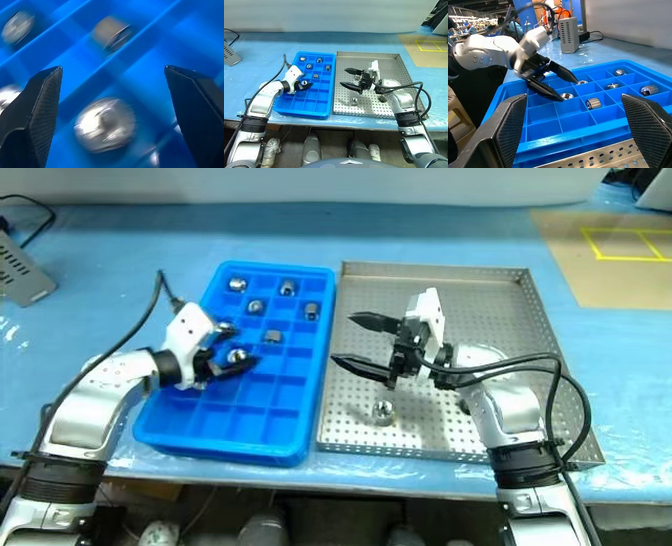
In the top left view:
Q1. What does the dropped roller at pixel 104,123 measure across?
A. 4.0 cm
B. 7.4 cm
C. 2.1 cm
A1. A

